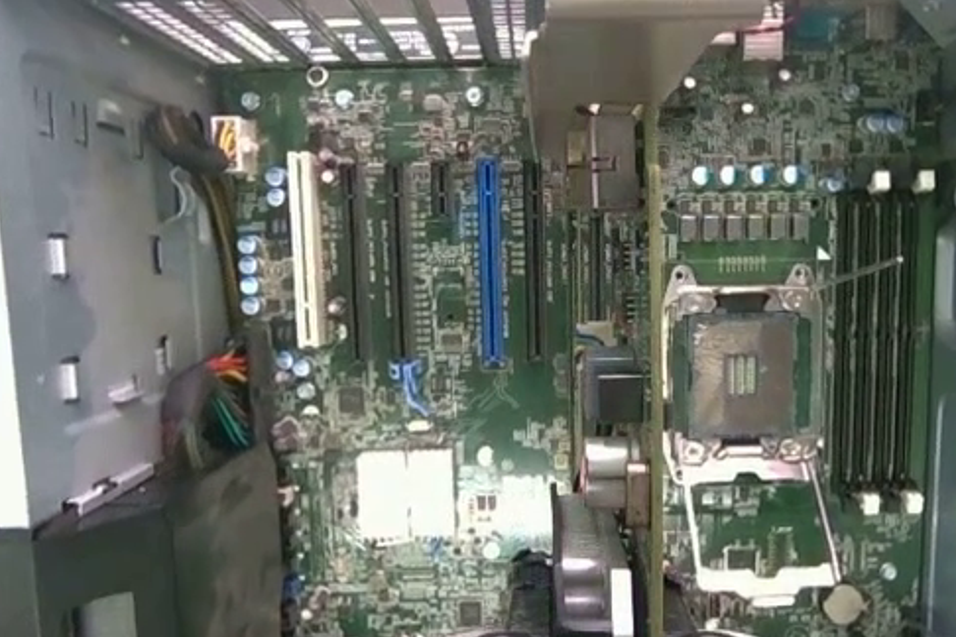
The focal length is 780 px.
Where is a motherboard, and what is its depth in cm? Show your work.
Position in the image: (441, 293)
Edges: (278, 386), (927, 330)
Span in pixels = sqrt((927 - 278)^2 + (386 - 330)^2) = 651 px
Actual span ≈ 30.2 cm
Depth = focal length * actual span / span in pixels = 780 * 30.2 / 651 = 36.2 cm
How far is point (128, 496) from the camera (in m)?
0.255
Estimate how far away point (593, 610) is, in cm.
11.3
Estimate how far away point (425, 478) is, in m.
0.361
